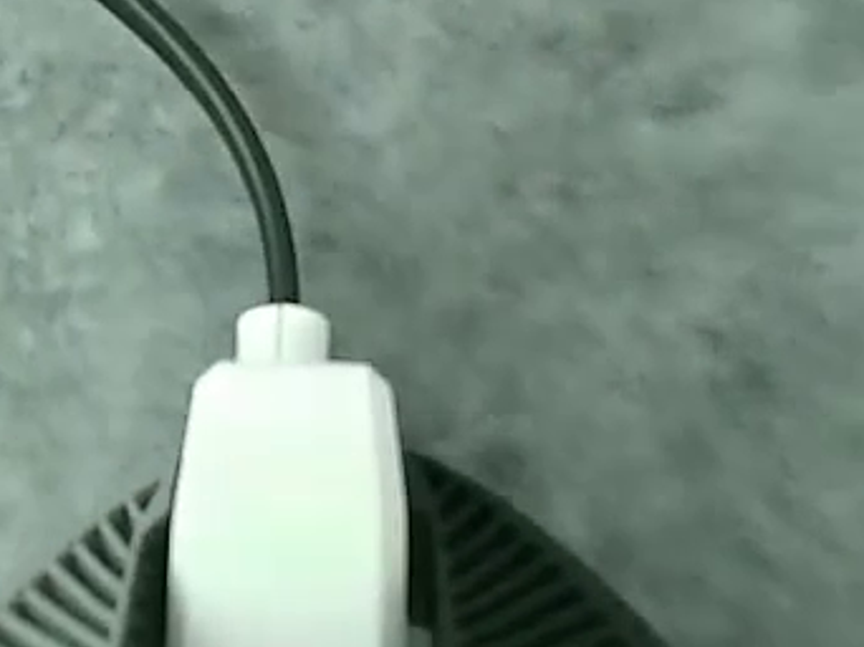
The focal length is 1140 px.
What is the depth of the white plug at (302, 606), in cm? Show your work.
Real span ≈ 2.1 cm
Edges: (171, 600), (406, 611)
Span in pixels = √((406 - 171)² + (611 - 600)²) = 235 px
Depth = focal length × real span / span in pixels = 1140 × 2.1 / 235 = 10.2 cm
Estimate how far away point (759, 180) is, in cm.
13.2
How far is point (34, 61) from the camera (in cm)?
13.7
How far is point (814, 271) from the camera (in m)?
0.132
